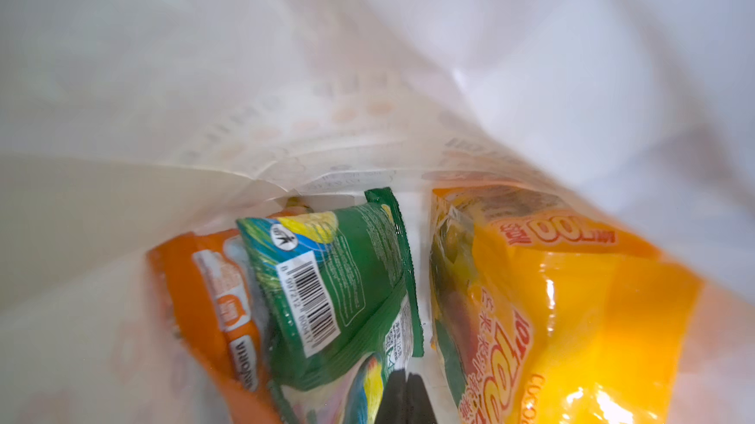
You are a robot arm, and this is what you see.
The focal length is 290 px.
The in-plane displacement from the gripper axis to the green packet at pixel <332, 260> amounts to 26 mm left and 21 mm up.
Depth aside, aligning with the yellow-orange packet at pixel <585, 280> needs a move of 55 mm right and 35 mm up.
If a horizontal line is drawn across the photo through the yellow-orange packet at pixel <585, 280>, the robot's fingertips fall below it.
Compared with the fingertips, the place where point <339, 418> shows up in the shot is lower.
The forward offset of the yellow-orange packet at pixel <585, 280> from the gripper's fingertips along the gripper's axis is 5 mm.
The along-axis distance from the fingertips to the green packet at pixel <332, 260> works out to 36 mm.
